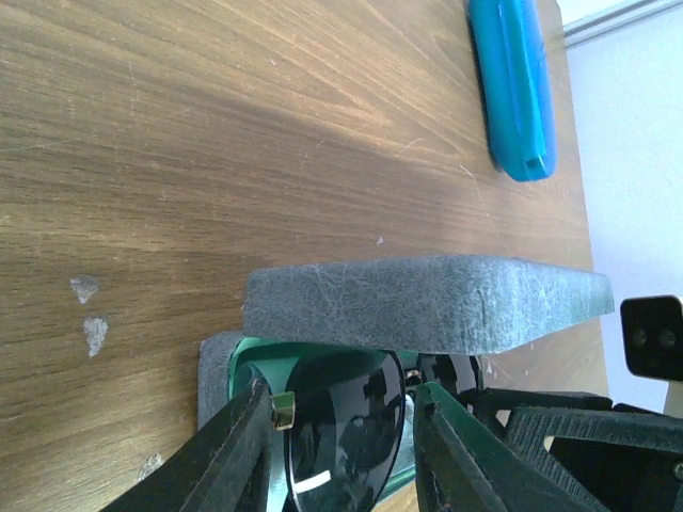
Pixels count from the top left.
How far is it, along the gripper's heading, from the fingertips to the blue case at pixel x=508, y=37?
26.1 cm

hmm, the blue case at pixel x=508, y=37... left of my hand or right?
right

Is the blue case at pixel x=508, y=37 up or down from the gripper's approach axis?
up

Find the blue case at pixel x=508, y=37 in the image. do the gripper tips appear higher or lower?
lower

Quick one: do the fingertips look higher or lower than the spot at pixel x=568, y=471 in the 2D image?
higher

